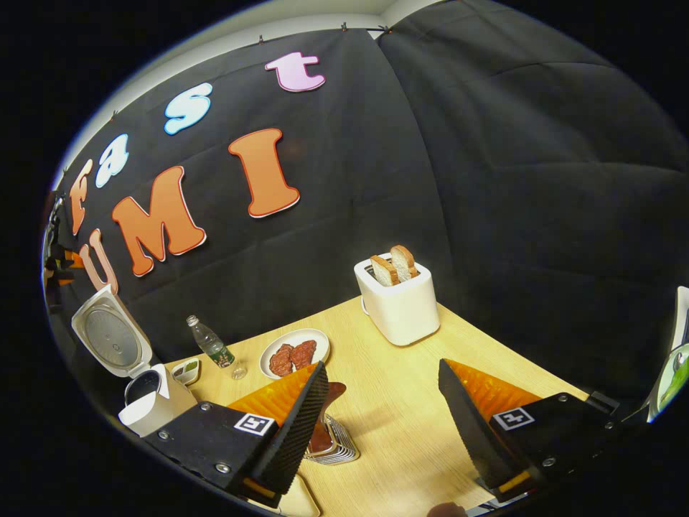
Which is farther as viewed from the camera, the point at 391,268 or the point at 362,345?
the point at 362,345

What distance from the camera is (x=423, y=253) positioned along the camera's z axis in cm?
82.4

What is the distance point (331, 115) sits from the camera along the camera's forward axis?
0.614 meters

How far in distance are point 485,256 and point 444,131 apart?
0.504 metres

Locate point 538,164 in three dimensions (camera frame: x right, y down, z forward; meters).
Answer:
(0.486, -0.287, 0.389)

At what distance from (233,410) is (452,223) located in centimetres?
82.5

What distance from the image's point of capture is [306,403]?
0.313 feet

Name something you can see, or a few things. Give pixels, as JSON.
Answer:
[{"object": "metal rack", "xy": [333, 445]}]

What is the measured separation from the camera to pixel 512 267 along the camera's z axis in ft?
1.898

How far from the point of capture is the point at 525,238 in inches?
20.16

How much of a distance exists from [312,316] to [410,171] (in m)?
0.646

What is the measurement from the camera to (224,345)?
0.499m

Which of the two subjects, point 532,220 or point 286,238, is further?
point 286,238

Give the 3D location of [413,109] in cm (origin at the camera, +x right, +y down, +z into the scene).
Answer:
(22.4, -62.9, 65.7)

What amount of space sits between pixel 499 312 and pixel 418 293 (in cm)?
52.0

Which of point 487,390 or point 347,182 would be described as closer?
point 487,390

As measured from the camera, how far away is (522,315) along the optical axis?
585 mm

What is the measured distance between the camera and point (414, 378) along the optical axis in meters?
0.350
